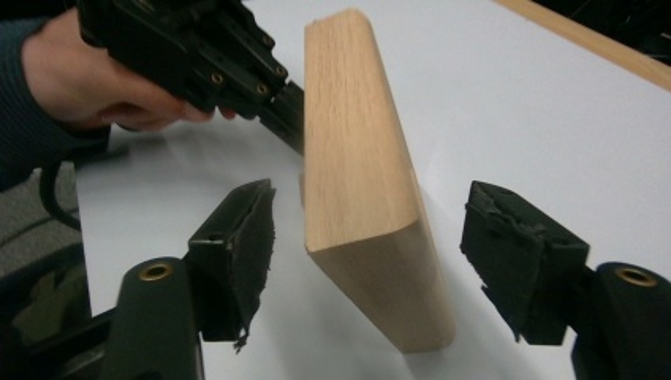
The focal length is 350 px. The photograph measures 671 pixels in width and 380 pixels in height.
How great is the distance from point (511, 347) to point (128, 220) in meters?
0.24

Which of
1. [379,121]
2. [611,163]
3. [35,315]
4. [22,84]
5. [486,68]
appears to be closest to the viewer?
[379,121]

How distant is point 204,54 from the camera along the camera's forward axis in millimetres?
162

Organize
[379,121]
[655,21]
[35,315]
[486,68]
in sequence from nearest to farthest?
[379,121] < [35,315] < [486,68] < [655,21]

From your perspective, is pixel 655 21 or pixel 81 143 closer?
pixel 81 143

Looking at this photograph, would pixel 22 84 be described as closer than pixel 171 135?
Yes

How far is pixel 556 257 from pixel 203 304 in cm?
7.0

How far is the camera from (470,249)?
0.303ft

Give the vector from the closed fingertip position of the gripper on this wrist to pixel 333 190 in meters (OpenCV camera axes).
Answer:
(-0.009, -0.006, -0.017)

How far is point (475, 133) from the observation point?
28.2 centimetres

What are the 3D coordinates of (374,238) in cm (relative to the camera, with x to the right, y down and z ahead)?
(0.9, 1.2, 8.3)

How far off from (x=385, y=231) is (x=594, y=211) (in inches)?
8.90

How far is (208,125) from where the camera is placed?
0.28 meters

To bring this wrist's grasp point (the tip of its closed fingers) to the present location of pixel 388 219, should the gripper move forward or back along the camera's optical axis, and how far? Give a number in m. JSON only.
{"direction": "back", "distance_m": 0.028}

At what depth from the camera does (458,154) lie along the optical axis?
0.27 m

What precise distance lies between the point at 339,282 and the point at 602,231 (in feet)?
0.70

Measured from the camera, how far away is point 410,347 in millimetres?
164

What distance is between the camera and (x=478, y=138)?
27.9cm

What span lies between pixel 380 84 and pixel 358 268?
64 millimetres

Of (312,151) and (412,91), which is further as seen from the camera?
(412,91)

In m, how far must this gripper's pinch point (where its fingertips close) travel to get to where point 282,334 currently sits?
0.10

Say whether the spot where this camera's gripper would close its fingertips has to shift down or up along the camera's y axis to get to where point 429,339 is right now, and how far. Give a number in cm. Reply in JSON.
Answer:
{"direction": "down", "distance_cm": 6.2}

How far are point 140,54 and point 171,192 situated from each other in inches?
4.09

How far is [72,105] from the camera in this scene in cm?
18.5

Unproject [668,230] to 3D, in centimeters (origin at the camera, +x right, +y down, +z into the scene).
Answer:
(22.1, 2.7, 22.7)

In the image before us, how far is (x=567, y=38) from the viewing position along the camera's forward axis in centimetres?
42.4

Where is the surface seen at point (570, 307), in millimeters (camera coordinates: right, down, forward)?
(47, 23, 68)
